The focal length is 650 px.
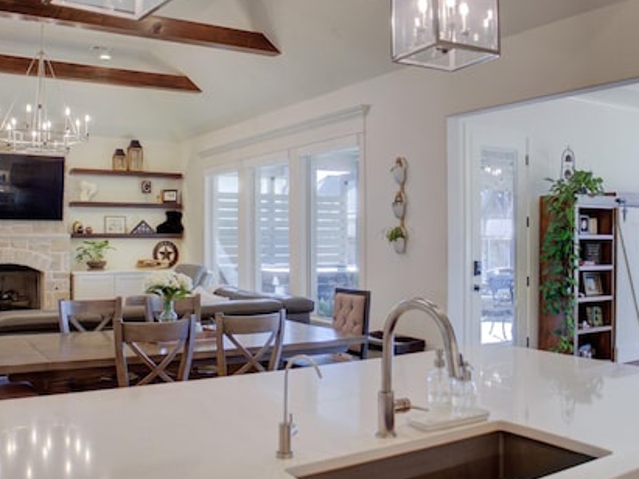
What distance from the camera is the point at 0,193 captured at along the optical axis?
29.2 ft

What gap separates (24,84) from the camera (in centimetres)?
879

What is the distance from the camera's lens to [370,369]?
2.38m

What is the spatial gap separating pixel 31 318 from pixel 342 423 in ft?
11.4

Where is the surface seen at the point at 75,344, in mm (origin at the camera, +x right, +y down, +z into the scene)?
(-1371, 589, 3724)

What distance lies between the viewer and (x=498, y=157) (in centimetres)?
606

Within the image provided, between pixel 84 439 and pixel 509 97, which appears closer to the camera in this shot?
pixel 84 439

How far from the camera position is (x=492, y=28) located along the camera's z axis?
2.41m

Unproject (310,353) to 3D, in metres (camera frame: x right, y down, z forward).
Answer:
(-0.06, 0.70, 4.04)

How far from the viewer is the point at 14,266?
364 inches

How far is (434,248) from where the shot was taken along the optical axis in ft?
17.8

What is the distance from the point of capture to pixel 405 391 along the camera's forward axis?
2.01 m

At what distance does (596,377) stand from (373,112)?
426cm

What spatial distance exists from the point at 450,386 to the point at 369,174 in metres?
4.66

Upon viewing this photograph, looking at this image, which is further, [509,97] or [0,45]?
[0,45]

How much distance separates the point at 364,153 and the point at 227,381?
4372 millimetres

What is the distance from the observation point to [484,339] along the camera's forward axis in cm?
579

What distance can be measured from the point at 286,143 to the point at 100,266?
387 centimetres

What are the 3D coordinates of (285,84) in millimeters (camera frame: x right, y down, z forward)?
(-369, -1682, 7045)

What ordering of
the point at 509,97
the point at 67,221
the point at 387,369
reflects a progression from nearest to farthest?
the point at 387,369, the point at 509,97, the point at 67,221

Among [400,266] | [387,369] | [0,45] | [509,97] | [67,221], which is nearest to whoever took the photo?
[387,369]

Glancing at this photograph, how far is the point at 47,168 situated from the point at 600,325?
7.45 meters
